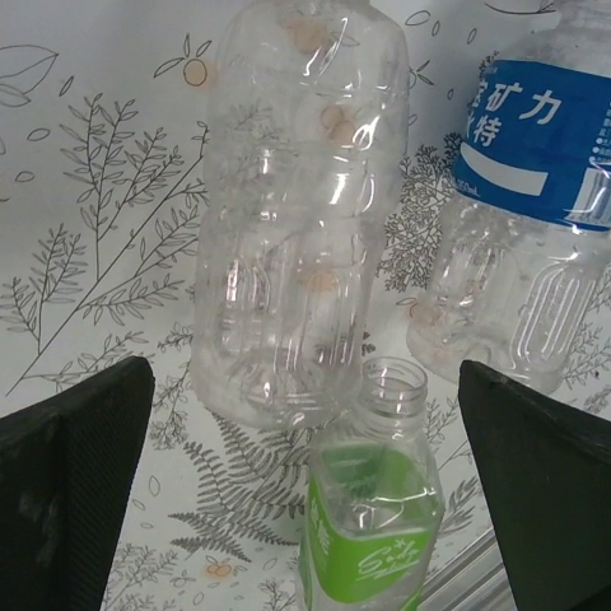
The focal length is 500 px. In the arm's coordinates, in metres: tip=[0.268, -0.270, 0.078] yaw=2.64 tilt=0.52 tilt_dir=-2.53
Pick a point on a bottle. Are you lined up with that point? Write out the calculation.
Bottle: pixel (572, 115)
Spot straight below the gripper: (264, 287)
Offset right in the picture ≈ 0.088 m
Offset up in the picture ≈ 0.070 m
Picture right, in the arm's axes = (cos(yaw), sin(yaw)) = (cos(2.64), sin(2.64)) = (-0.877, 0.481)
Picture up, in the arm's axes = (-sin(yaw), cos(yaw)) = (-0.481, -0.877)
Move = offset right · picture right + offset up · picture up = 0.088 · (-0.877, 0.481) + 0.070 · (-0.481, -0.877) = (-0.111, -0.019) m
New position = tip + move = (0.268, -0.270) + (-0.111, -0.019) = (0.157, -0.289) m
Length of the move = √((-0.111)² + (-0.019)²) = 0.113 m
Lined up (within 0.02 m)? 0.113 ≥ 0.02, so no
